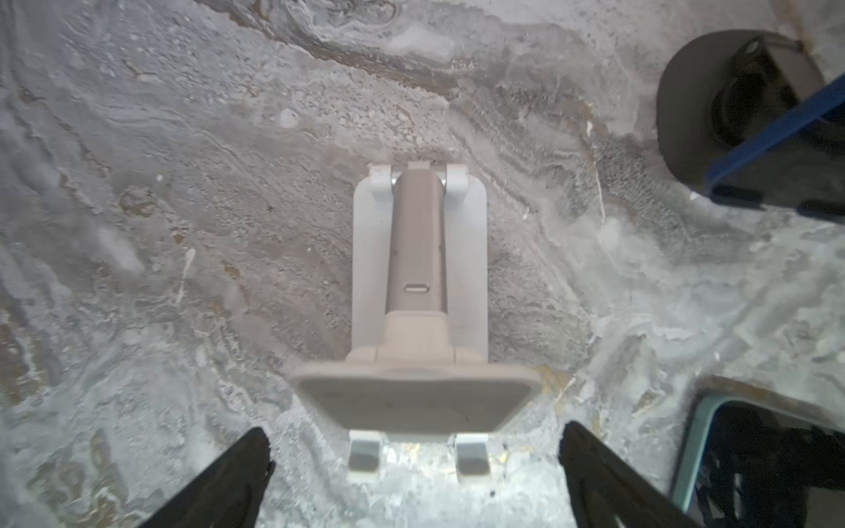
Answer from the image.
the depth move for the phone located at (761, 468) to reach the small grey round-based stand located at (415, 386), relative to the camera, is closer
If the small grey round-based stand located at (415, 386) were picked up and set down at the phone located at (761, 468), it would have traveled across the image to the right.
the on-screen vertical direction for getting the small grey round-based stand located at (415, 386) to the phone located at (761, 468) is down
